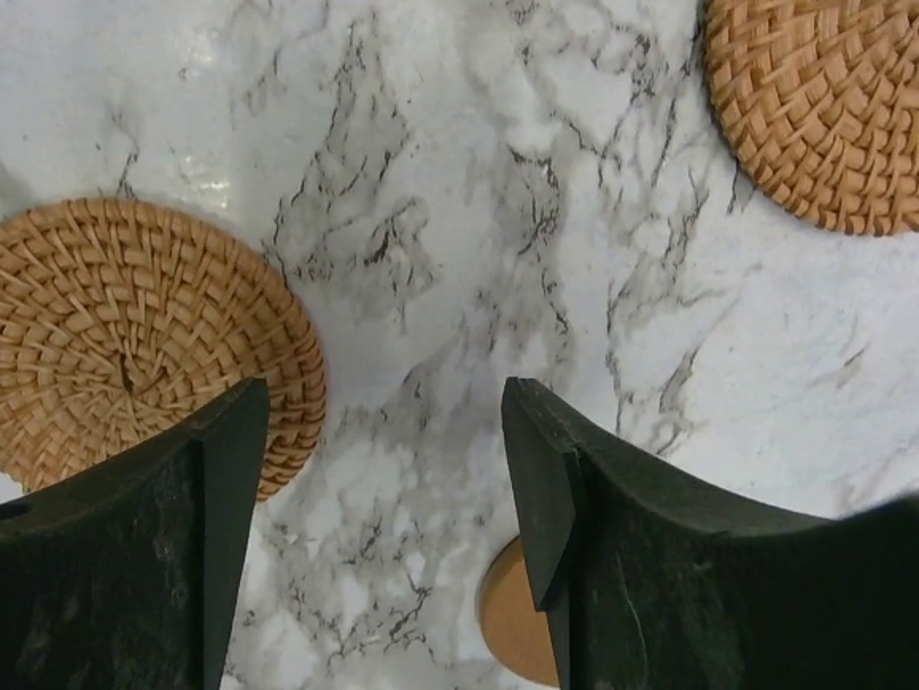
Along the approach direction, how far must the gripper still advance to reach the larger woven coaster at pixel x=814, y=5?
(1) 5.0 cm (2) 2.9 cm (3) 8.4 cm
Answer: 1
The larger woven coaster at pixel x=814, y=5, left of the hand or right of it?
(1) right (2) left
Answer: 1
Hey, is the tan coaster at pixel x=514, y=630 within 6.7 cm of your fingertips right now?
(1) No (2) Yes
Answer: 1
